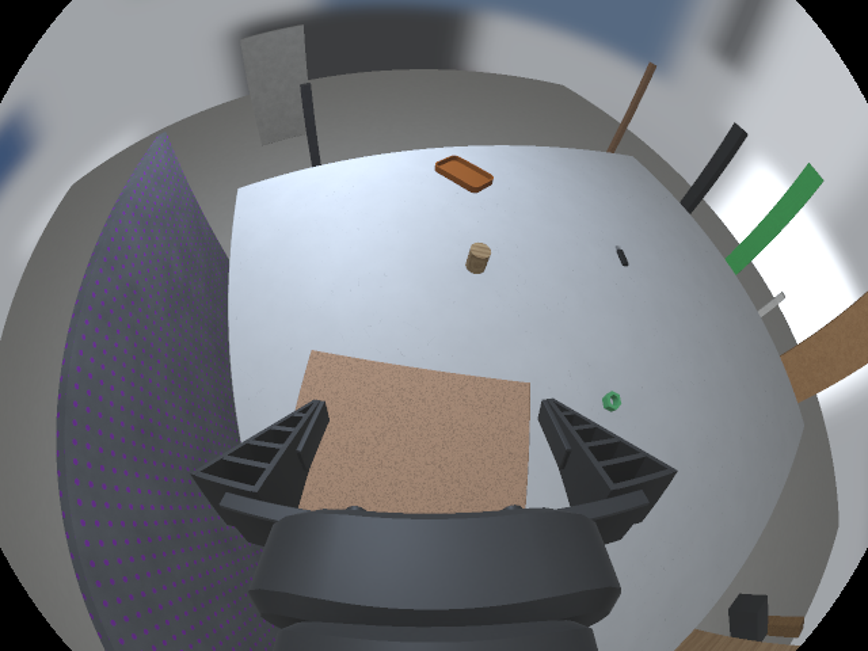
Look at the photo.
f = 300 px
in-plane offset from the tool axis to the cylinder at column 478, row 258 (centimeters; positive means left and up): (-7, 1)
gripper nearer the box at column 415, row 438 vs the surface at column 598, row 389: box at column 415, row 438
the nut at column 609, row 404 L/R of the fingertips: right
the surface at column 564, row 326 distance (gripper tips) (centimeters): 39
